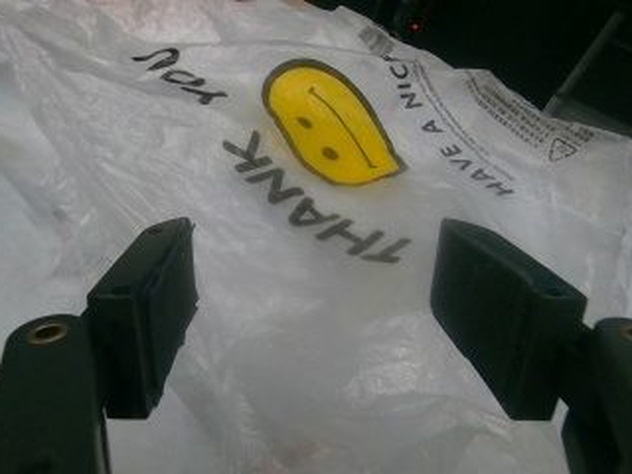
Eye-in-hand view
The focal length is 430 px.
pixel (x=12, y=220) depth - 18.2 centimetres
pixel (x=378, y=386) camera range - 17.4 centimetres
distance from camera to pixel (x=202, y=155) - 24.6 centimetres
